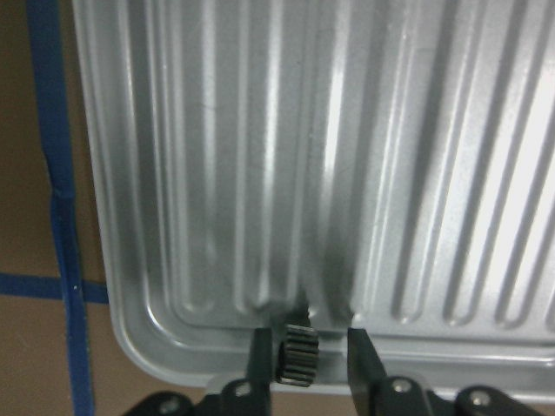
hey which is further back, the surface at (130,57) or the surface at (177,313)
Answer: The surface at (177,313)
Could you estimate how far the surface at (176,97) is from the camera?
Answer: 0.132 meters
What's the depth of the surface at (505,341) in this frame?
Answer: 0.164 meters
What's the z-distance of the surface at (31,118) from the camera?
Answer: 0.137 meters
